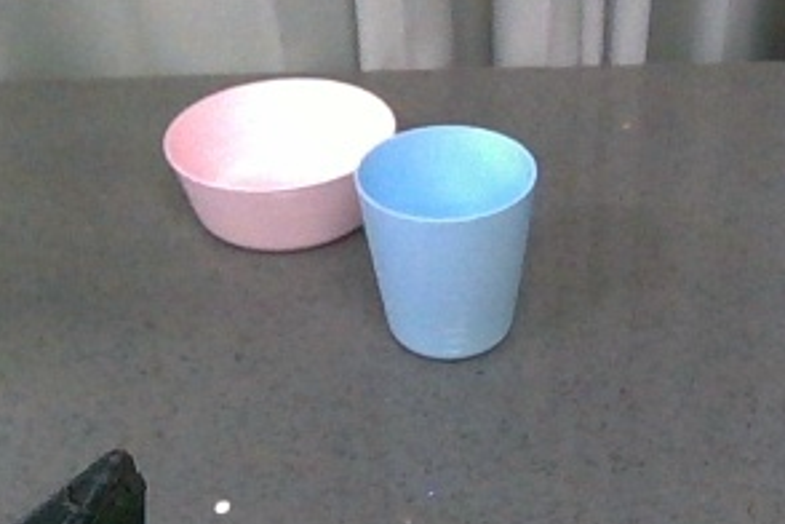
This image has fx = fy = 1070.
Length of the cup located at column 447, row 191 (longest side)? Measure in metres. 0.104 meters
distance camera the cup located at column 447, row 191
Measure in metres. 0.490 meters
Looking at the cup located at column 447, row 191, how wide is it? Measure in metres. 0.064 meters
